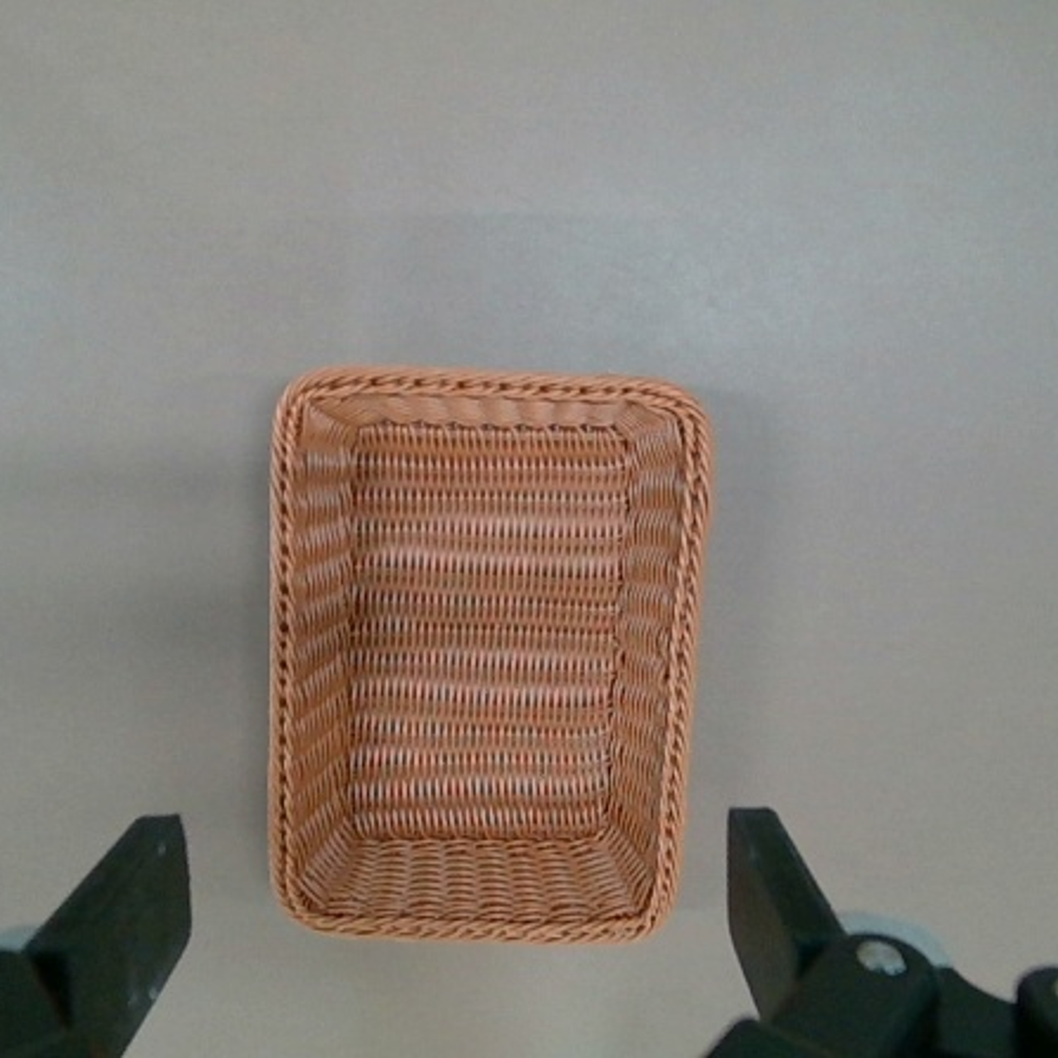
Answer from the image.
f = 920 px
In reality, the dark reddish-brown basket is 24.3 cm wide.
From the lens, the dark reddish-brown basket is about 57.7 cm away.
